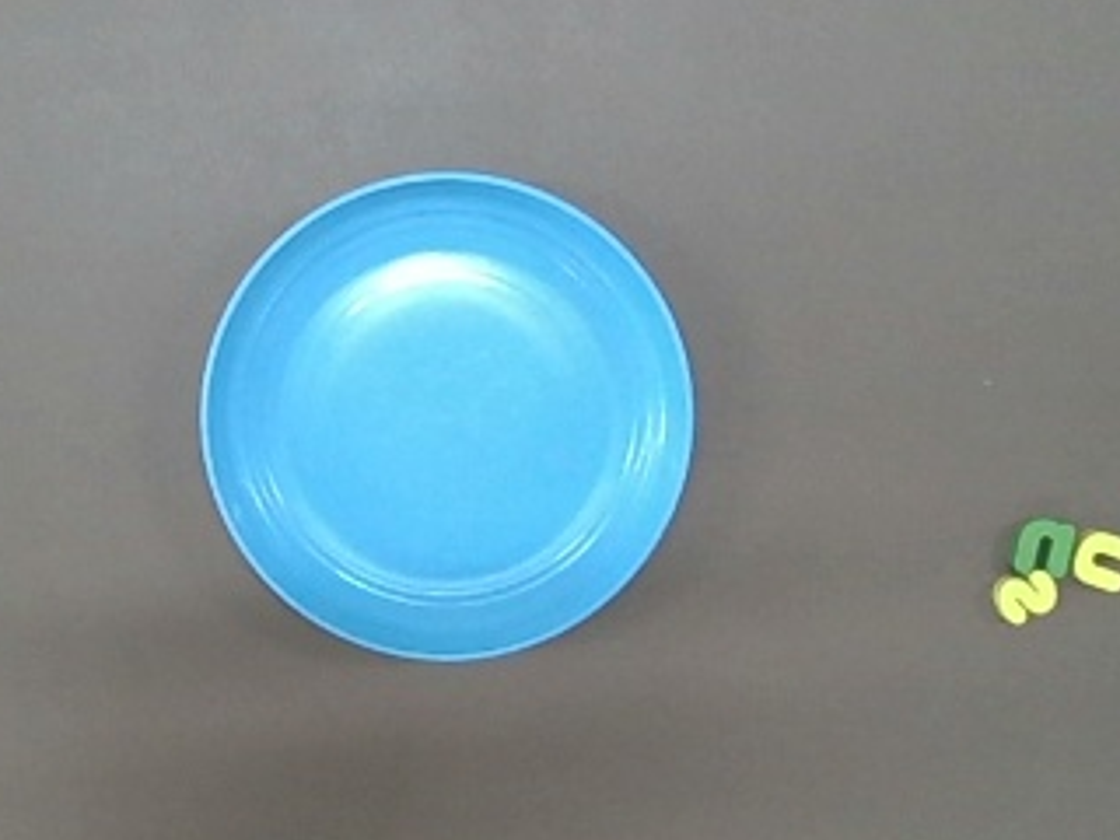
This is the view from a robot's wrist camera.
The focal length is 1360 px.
Input: Estimate the blue plate's real width, not how big it looks in the image. In cm, please.
Output: about 19.6 centimetres
Input: Distance of the blue plate from the lens (cm)?
Output: about 56.4 centimetres
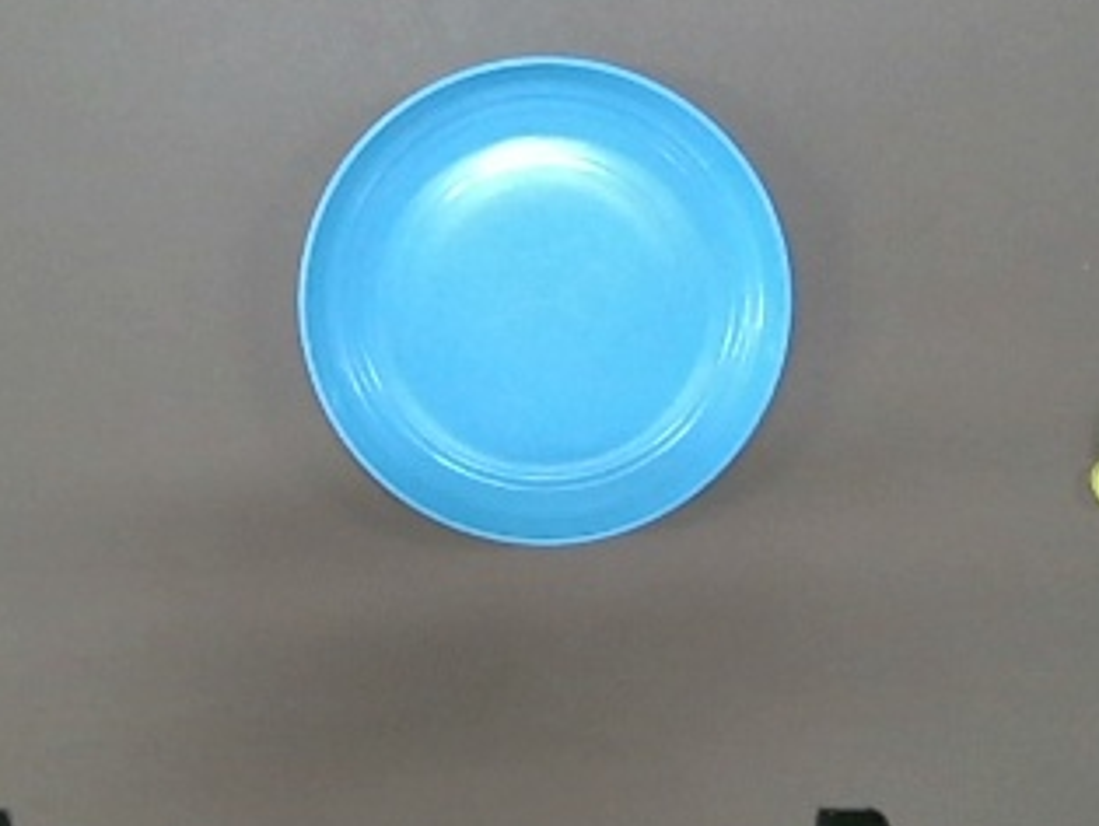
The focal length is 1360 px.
Input: Distance of the blue plate from the lens (cm)?
Output: about 56.4 centimetres
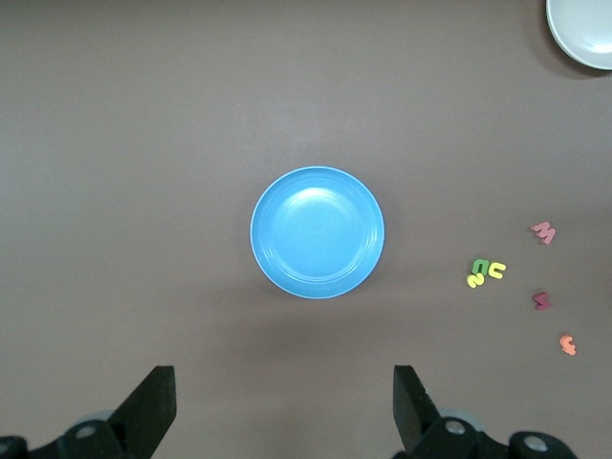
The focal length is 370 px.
Input: Distance of the blue plate from the lens (cm)?
Output: about 56.6 centimetres
